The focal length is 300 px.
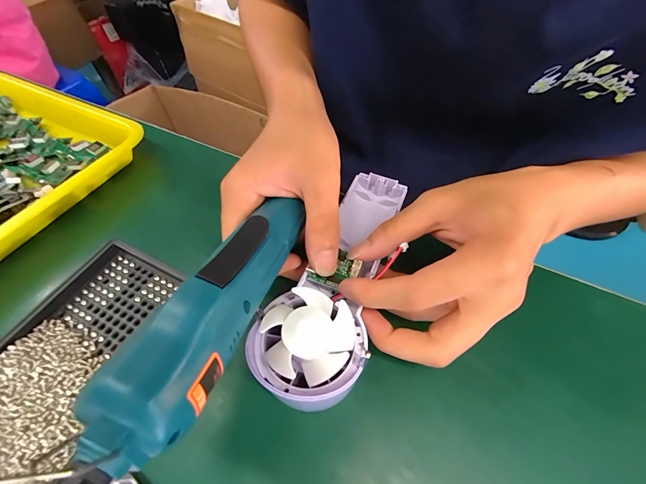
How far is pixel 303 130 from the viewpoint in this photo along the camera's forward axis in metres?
0.195

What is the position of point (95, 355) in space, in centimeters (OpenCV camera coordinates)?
(-13.5, 6.7, 17.9)

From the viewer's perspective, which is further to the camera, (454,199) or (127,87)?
(127,87)

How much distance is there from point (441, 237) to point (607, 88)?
0.193 meters

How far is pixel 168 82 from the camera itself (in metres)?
1.304

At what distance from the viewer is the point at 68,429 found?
154 mm

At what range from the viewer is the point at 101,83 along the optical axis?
5.490ft

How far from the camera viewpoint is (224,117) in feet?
3.256

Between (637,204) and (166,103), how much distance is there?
107.0 cm

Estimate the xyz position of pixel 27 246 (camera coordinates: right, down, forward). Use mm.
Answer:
(-235, 4, 240)

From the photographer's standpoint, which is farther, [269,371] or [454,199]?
[454,199]

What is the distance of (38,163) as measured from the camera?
0.890 feet

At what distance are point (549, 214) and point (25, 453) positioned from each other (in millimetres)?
315

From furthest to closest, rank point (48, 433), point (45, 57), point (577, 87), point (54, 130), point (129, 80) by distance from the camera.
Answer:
point (129, 80), point (45, 57), point (54, 130), point (577, 87), point (48, 433)

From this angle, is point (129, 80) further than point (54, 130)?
Yes

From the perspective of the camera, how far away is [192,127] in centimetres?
97.4

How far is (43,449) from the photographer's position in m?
0.147

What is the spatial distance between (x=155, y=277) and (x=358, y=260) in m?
0.141

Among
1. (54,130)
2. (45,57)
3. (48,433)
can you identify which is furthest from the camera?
(45,57)

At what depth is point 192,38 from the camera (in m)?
1.017

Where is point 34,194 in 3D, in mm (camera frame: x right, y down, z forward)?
(-232, -38, 242)

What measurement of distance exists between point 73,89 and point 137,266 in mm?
1007

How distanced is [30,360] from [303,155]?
0.645 ft
